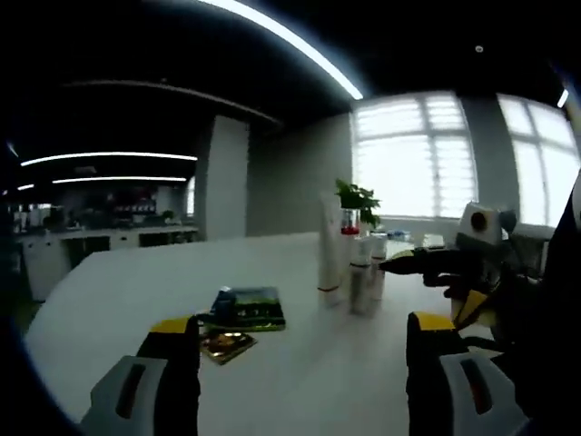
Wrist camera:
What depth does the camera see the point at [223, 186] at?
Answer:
Around 276.2 cm.
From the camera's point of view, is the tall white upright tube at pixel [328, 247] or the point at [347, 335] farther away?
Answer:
The tall white upright tube at pixel [328, 247], by depth.
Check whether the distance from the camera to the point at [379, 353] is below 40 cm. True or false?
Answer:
true
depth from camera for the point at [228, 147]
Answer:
About 274.4 cm.
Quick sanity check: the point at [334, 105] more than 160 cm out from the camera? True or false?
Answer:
true
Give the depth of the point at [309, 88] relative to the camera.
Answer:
Approximately 240.2 cm.
